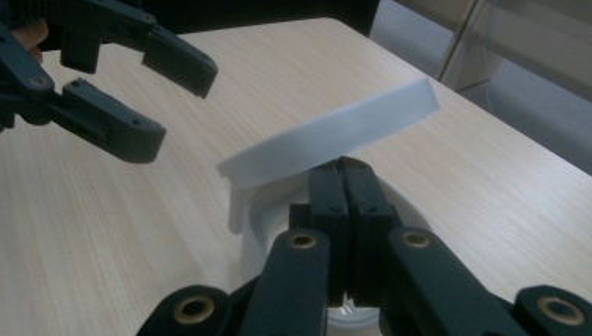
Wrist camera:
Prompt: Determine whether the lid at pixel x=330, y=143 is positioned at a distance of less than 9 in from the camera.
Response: yes

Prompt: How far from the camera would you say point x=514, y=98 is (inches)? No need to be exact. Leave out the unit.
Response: 76

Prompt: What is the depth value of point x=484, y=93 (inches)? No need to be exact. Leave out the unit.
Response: 75

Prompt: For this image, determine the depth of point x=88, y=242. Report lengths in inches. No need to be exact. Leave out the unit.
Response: 9

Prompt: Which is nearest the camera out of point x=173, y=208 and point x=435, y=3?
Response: point x=173, y=208

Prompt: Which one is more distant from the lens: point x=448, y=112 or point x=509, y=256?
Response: point x=448, y=112

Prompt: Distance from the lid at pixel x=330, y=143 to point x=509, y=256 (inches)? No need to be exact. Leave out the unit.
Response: 10

